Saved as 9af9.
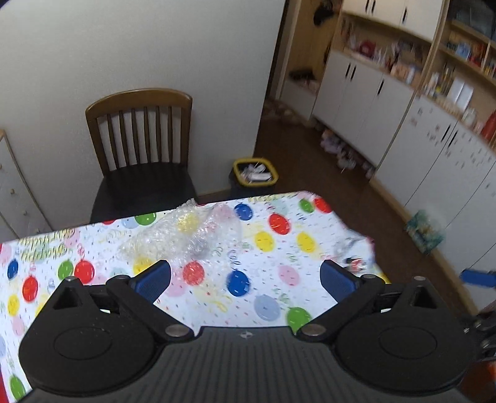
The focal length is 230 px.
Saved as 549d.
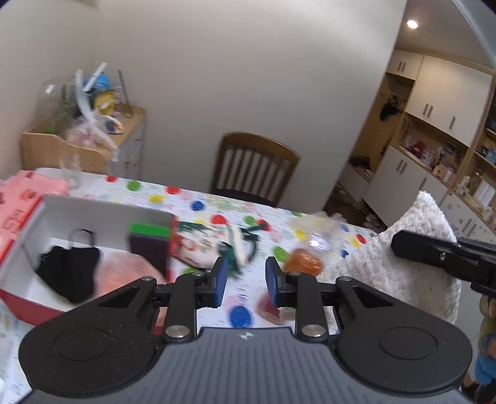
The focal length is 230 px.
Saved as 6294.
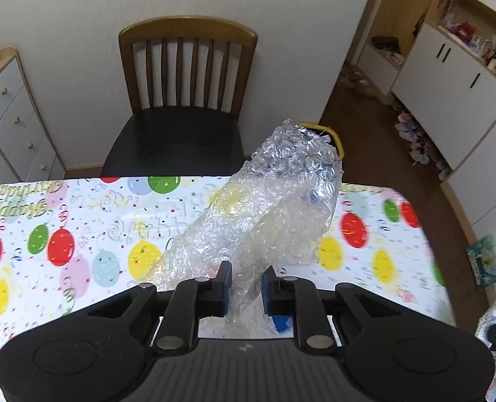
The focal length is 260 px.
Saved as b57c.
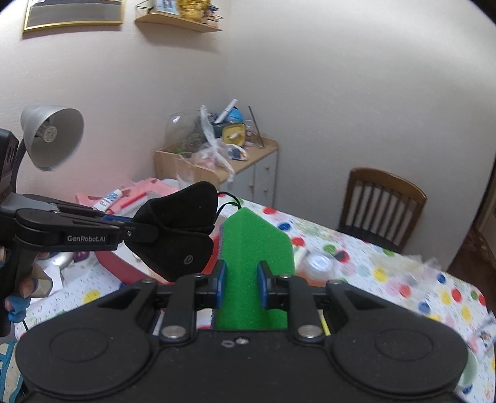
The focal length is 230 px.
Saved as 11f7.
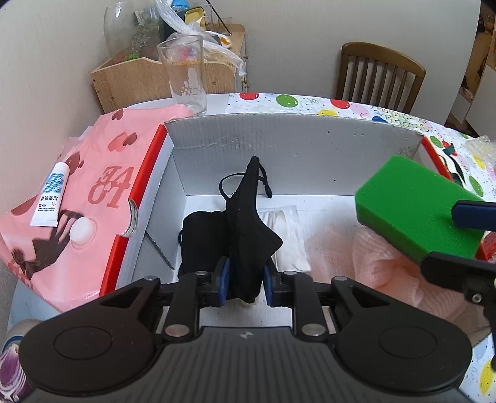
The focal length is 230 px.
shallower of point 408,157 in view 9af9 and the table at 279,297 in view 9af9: The table at 279,297 in view 9af9.
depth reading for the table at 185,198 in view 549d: 0.6 m.
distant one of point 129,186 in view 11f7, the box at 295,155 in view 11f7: Point 129,186 in view 11f7.
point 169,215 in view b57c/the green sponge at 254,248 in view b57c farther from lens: Point 169,215 in view b57c.
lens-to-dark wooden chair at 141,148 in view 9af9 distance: 0.9 m.
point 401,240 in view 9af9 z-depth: 1.5 m.
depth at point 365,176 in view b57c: 1.0 m.
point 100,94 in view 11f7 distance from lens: 0.4 m.
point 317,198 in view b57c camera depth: 1.3 m.
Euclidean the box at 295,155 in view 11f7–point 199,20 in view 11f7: 0.7 m.
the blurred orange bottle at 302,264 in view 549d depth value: 0.3 m.
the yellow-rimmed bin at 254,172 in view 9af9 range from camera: 1.3 m.
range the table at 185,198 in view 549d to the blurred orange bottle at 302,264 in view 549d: 0.4 m.
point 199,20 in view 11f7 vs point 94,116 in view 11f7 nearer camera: Point 94,116 in view 11f7.
